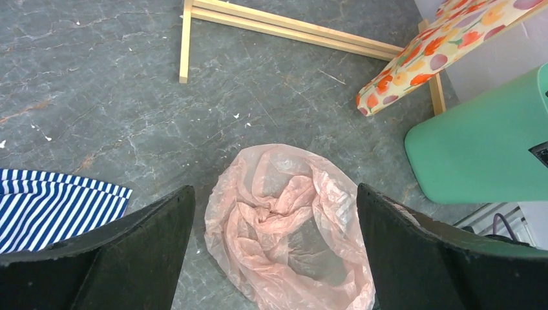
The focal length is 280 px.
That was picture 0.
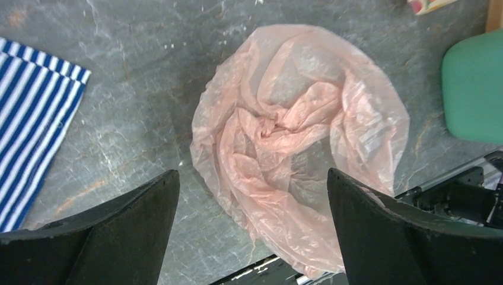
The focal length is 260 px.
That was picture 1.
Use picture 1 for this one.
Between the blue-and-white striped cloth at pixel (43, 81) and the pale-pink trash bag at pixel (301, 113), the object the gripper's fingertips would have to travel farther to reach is the blue-and-white striped cloth.
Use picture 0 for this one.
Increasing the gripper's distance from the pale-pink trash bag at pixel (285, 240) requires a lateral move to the left.
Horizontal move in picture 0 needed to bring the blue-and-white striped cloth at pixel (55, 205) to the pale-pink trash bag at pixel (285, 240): right.
